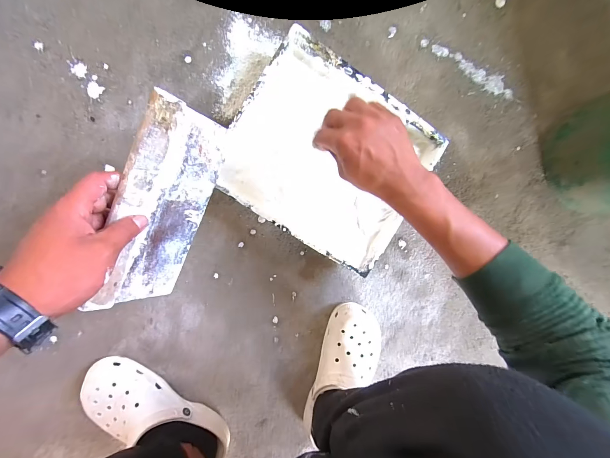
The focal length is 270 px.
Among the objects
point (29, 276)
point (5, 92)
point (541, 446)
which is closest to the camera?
point (541, 446)

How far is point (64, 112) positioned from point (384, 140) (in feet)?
1.708

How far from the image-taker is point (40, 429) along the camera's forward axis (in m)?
0.473

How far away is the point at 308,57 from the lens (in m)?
0.453

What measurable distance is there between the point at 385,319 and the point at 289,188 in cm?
34.0

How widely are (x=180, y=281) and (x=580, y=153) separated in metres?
0.804

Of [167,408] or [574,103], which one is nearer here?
[167,408]

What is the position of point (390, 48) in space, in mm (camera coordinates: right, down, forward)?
(167, -351, 517)

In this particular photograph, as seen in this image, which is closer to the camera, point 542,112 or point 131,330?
point 131,330

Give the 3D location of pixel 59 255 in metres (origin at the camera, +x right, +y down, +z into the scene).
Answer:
(-0.195, 0.021, 0.211)

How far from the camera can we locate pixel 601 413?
205mm

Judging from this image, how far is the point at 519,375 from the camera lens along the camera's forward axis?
16.2 centimetres

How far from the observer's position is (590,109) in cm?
50.2

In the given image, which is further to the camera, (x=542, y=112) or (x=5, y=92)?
(x=542, y=112)

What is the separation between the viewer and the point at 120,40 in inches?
17.64

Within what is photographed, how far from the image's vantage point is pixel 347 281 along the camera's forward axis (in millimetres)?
539

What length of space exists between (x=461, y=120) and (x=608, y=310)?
1.888ft

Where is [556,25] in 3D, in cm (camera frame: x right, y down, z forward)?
(52.8, -42.7, 55.7)

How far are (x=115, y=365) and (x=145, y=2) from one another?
621 mm

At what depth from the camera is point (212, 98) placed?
0.477m

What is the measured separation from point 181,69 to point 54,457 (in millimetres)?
726

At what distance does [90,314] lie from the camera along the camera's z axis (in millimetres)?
480

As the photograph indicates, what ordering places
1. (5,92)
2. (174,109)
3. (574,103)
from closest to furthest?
(174,109), (5,92), (574,103)
